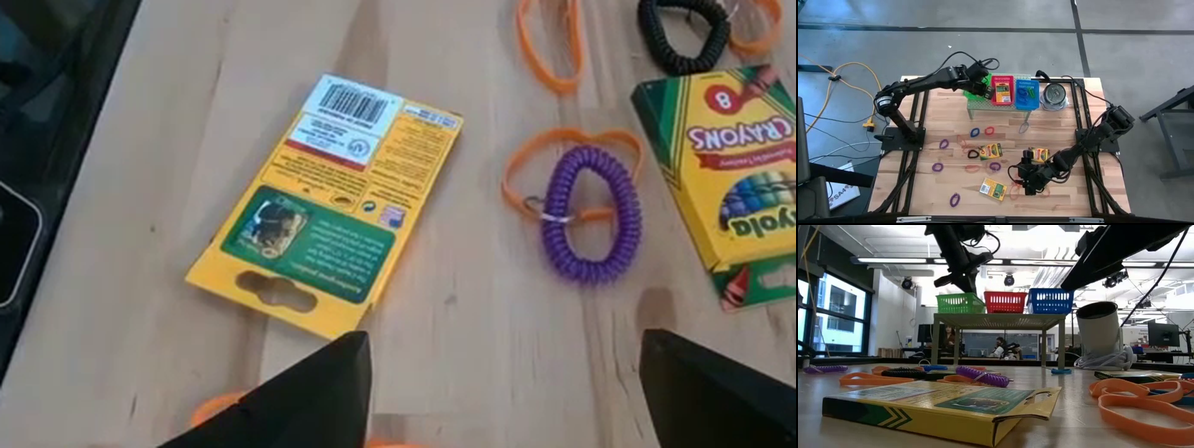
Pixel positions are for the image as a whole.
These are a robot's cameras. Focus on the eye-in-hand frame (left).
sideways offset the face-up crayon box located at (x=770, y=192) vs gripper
Right by 122 millimetres.
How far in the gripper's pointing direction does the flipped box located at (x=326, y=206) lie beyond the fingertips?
127 millimetres.
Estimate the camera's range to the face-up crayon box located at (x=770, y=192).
240 millimetres.
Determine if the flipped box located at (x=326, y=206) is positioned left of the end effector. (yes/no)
Yes.
